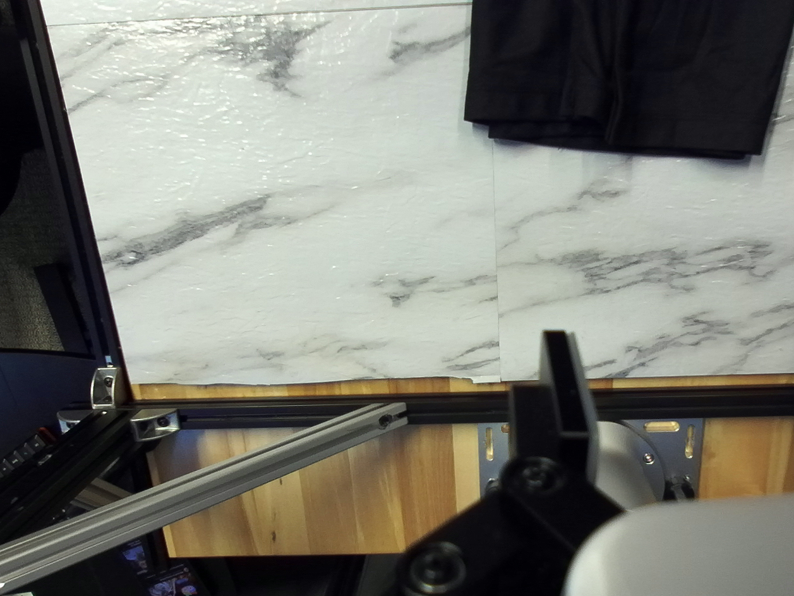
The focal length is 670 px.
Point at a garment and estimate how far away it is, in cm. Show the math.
Pixel: (642, 76)
Endpoints: (468, 79), (780, 79)
Span in the image = 780 − 468 = 312 px
Real span ≈ 20.8 cm
Depth = focal length × real span / span in the image = 670 × 20.8 / 312 = 44.7 cm
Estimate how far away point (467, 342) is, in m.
0.529
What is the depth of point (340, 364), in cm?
53.9
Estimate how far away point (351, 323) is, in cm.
52.7
